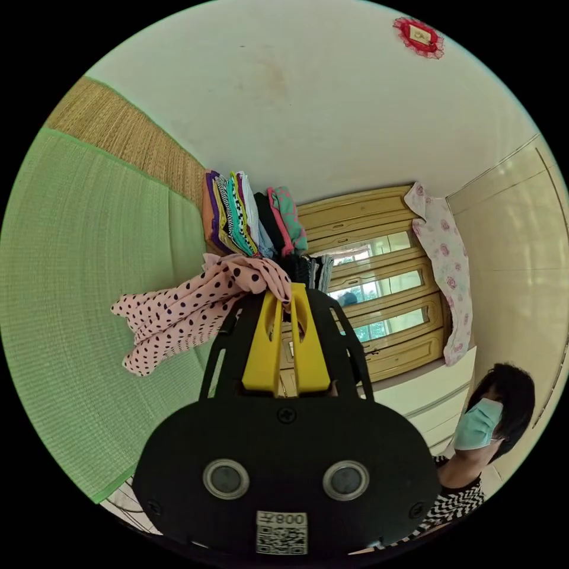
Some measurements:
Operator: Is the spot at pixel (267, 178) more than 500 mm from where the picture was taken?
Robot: yes
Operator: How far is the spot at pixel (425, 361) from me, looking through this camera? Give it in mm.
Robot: 1366 mm
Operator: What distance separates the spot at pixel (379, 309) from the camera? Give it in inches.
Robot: 56 in
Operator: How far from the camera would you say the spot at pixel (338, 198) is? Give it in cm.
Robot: 139 cm
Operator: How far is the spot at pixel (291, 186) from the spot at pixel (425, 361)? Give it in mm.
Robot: 2205 mm
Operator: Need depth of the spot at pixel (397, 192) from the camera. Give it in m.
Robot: 1.25 m
